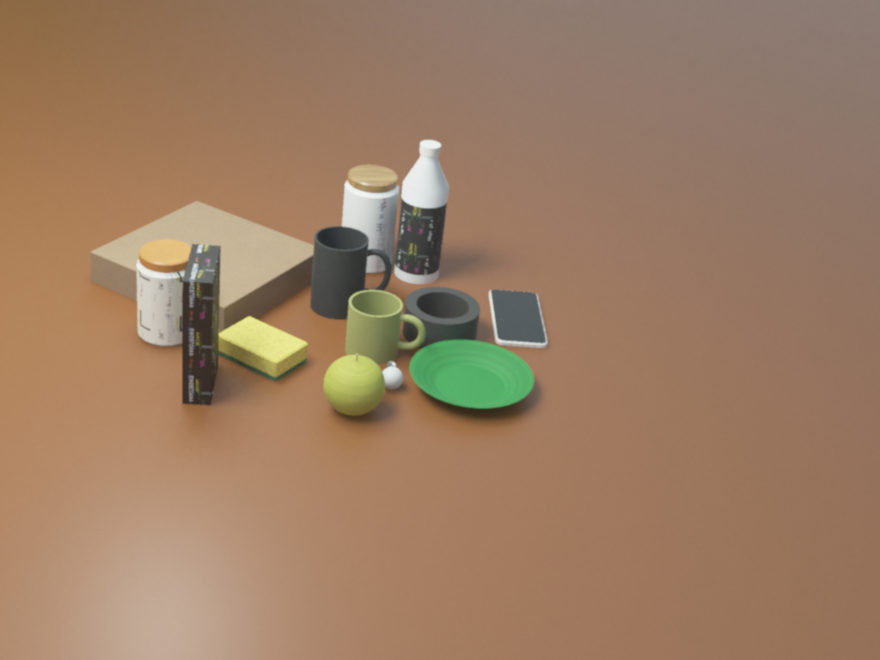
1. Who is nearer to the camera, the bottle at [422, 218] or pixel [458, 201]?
bottle at [422, 218]
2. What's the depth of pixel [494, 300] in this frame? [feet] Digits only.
6.3
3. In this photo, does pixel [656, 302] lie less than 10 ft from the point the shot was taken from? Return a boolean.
True
